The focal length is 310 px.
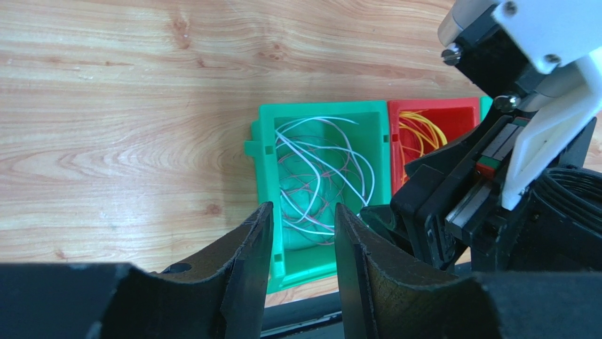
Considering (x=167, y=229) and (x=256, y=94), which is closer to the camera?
(x=167, y=229)

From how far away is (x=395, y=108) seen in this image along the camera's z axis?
11.07 inches

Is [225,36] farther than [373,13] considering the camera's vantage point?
No

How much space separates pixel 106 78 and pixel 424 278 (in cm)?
29.5

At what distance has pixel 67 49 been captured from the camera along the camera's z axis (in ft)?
0.813

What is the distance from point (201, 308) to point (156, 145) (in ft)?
0.867

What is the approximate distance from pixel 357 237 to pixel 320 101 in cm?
26.0

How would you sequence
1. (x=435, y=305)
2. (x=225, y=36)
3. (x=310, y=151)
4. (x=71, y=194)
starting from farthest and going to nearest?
(x=310, y=151) → (x=225, y=36) → (x=71, y=194) → (x=435, y=305)

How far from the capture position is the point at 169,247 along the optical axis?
292 millimetres

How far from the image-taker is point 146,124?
27.5 cm

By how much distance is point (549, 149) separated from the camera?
125 mm

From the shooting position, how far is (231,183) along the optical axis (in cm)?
31.0

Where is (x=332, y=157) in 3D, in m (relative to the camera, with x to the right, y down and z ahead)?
(0.030, -0.017, 0.345)

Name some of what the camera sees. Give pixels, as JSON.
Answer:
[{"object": "white-grey cables", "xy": [318, 177]}]

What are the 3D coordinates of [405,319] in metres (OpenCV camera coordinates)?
(0.017, 0.025, 0.051)

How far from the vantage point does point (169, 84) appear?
10.99 inches

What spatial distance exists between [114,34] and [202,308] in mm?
292

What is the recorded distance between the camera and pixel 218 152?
302mm
